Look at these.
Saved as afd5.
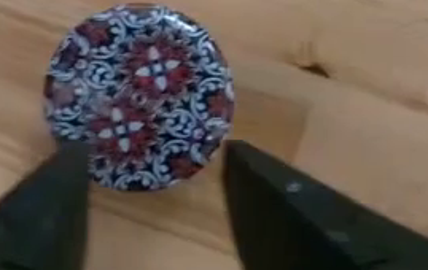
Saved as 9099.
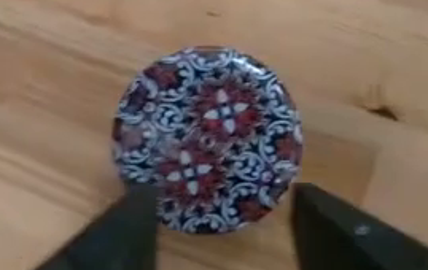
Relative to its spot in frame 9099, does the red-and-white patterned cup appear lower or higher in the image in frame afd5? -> higher
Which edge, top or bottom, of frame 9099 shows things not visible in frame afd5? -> top
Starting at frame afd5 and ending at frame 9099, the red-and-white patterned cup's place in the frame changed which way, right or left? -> right
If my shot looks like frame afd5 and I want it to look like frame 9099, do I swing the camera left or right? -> left
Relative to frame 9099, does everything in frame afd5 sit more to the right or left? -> left
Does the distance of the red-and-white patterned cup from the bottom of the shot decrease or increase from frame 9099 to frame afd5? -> increase
